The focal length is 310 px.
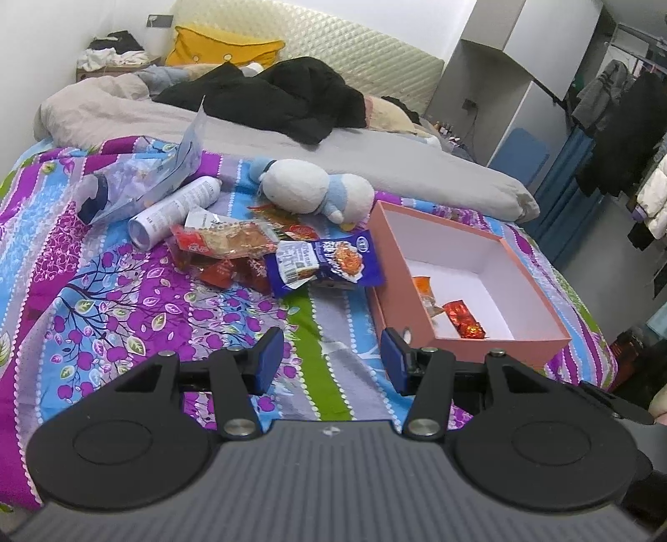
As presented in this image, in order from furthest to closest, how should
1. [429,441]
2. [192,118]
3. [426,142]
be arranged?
[426,142] > [192,118] > [429,441]

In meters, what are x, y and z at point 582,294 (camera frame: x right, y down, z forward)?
(2.089, 0.269, 1.991)

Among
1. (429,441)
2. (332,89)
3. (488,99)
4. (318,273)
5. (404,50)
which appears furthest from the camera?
(488,99)

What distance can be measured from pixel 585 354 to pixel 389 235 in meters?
0.660

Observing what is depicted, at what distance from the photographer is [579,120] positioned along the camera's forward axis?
120.7 centimetres

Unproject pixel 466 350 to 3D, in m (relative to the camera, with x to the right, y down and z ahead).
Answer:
(0.170, 0.112, 0.365)

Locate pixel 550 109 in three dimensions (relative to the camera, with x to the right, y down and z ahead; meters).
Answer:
(1.631, -1.156, 1.721)

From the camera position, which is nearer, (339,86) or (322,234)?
(322,234)

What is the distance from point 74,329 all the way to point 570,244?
115.02 inches

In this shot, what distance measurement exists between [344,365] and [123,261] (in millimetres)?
366

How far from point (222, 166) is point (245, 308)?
1.138 ft

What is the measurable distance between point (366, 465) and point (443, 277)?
658 mm

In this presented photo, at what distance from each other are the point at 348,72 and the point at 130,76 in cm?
143.0

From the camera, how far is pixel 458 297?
627mm

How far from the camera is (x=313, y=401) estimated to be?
35.3 cm

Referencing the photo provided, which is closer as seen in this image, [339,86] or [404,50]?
[339,86]

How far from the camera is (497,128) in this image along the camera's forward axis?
6.227 feet

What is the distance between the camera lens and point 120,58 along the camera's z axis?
1.126 metres

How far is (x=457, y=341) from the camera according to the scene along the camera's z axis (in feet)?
1.140

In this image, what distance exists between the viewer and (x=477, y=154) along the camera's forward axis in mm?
2097

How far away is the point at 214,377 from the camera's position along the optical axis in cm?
8.1

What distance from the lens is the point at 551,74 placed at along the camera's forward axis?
58.91 inches
